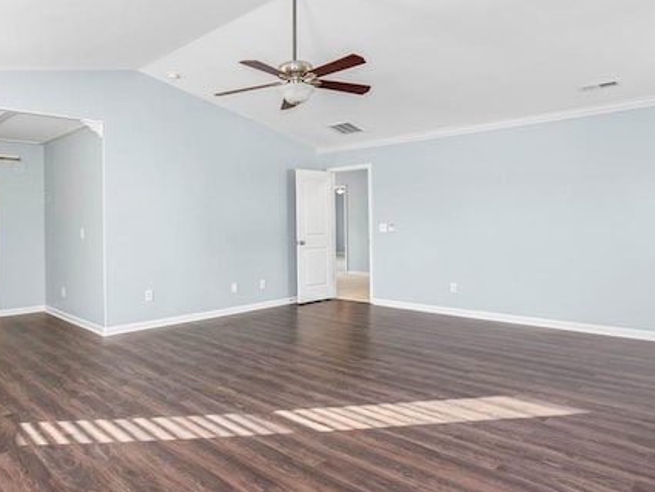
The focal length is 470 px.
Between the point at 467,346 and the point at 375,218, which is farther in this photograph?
the point at 375,218

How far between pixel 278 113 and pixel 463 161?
8.64 ft

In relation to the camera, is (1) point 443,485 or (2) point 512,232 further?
(2) point 512,232

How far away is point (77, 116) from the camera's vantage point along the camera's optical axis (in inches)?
197

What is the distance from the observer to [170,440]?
284cm

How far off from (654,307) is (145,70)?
6235mm

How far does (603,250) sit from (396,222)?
2677 millimetres

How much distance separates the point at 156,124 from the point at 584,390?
5215 millimetres

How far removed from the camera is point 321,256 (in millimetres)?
7662

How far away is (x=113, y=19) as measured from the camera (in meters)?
3.53

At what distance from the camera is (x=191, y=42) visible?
4.50 meters

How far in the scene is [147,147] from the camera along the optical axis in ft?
18.4

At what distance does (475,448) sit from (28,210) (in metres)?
6.63

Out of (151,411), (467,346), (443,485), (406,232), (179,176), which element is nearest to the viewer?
(443,485)

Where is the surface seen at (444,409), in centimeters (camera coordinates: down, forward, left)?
(111, 333, -79)

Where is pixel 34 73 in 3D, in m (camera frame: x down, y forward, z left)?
(-1.81, 4.62, 3.07)

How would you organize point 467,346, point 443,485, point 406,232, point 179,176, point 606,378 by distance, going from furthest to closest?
1. point 406,232
2. point 179,176
3. point 467,346
4. point 606,378
5. point 443,485

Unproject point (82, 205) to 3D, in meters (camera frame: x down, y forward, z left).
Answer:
(-0.51, 5.66, 3.07)

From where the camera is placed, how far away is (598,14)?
360 cm

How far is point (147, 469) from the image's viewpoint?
250 centimetres

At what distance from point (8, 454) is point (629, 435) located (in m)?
3.59

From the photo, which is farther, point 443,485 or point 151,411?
point 151,411

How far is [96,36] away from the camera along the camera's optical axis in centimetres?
385
